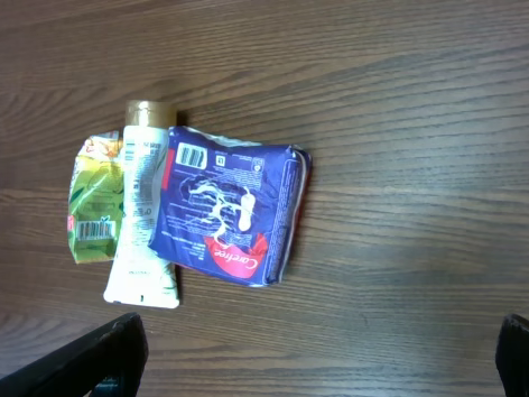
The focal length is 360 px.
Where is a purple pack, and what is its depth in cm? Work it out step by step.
Location: (234, 179)
Endpoints: (160, 196), (296, 220)
Apparent size = sqrt((296 - 160)^2 + (220 - 196)^2) = 138 px
Actual size ≈ 12.8 cm
Depth = focal length * actual size / apparent size = 360 * 12.8 / 138 = 33.4 cm
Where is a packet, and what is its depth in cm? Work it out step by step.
Location: (96, 178)
Endpoints: (95, 135), (95, 261)
Apparent size = 261 - 135 = 126 px
Actual size ≈ 13.1 cm
Depth = focal length * actual size / apparent size = 360 * 13.1 / 126 = 37.4 cm
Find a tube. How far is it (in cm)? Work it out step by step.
Location: (141, 279)
Endpoints: (140, 304), (160, 102)
Apparent size = sqrt((160 - 140)^2 + (304 - 102)^2) = 203 px
Actual size ≈ 21.0 cm
Depth = focal length * actual size / apparent size = 360 * 21.0 / 203 = 37.2 cm
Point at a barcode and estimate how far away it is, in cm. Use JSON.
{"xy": [192, 156], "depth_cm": 32.6}
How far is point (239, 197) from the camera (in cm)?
31.3
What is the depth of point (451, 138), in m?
0.318
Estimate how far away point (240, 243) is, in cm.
31.3
